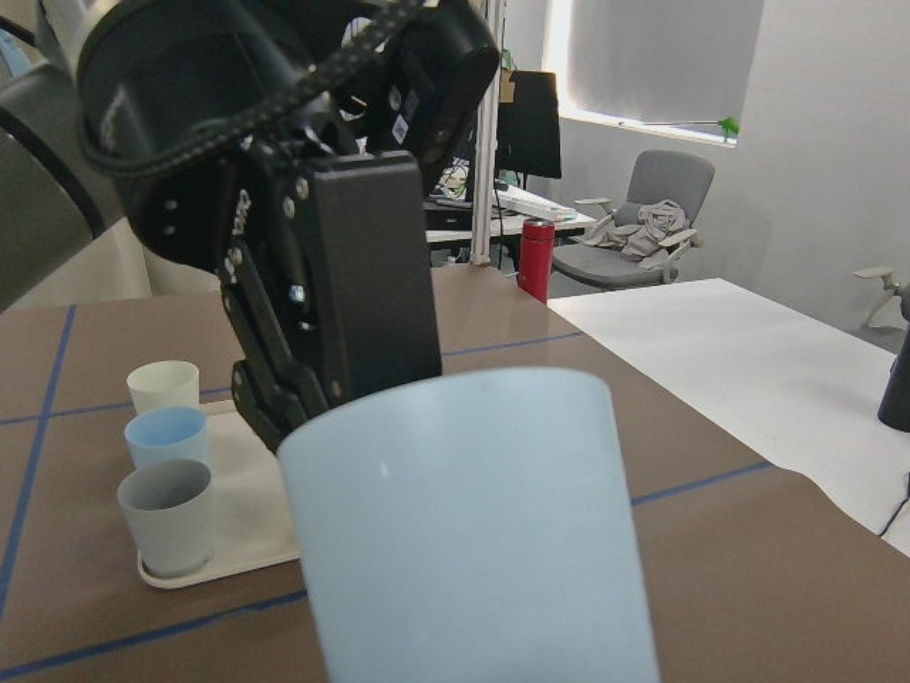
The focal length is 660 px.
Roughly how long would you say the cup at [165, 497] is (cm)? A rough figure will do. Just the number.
10
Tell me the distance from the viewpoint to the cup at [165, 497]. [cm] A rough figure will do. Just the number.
60
